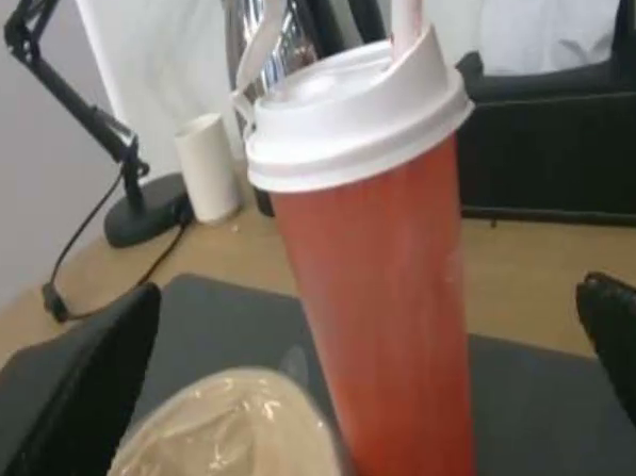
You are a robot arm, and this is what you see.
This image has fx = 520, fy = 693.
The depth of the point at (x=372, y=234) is 0.178 metres.
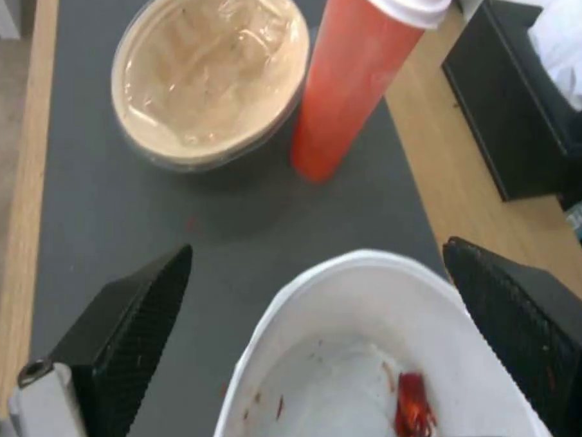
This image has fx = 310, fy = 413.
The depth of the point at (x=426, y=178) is 0.411 metres.
